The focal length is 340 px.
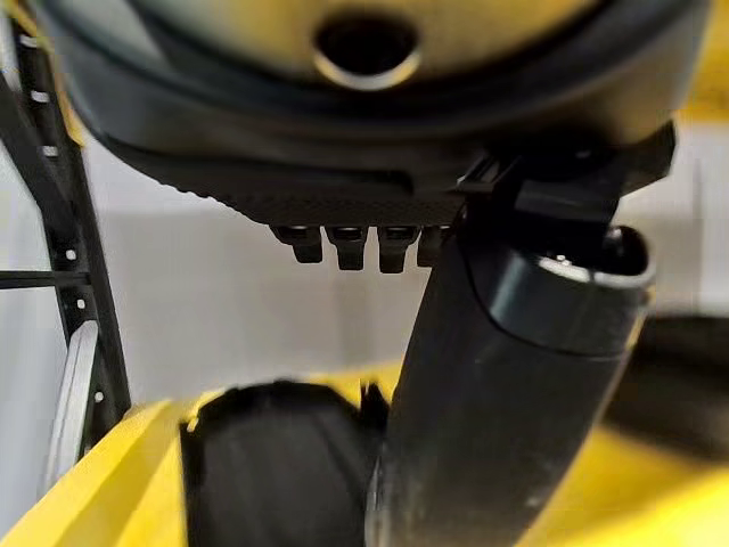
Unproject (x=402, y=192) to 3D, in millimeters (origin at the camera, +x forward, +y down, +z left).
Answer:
(66, -18, -4)

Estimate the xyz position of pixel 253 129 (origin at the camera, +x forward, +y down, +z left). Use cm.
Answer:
(5.2, -2.4, 1.9)

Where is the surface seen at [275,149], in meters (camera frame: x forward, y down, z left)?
(0.056, -0.022, 0.017)

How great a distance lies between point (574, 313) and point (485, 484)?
1.75 inches

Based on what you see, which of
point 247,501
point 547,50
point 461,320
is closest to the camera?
point 547,50

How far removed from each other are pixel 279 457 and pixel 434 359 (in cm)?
13.3

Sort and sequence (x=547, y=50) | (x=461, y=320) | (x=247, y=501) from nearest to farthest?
(x=547, y=50), (x=461, y=320), (x=247, y=501)

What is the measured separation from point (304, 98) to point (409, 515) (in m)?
0.094

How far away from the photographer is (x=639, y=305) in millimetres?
58

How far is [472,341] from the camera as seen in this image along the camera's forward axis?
65 millimetres

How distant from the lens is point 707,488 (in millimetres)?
127

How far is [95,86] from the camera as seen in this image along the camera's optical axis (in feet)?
0.159

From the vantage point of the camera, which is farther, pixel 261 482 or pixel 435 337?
pixel 261 482

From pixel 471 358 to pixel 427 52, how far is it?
5.0 centimetres

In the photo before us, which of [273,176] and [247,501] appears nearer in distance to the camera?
[273,176]

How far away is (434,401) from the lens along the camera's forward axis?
0.074 meters

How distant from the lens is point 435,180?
0.062 m

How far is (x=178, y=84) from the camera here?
47 millimetres

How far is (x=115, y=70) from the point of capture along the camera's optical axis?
0.046m

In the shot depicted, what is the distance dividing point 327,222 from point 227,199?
0.080ft

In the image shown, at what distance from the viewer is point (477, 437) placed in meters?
0.072

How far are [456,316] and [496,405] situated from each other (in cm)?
1.9

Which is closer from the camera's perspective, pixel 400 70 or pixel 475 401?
pixel 400 70
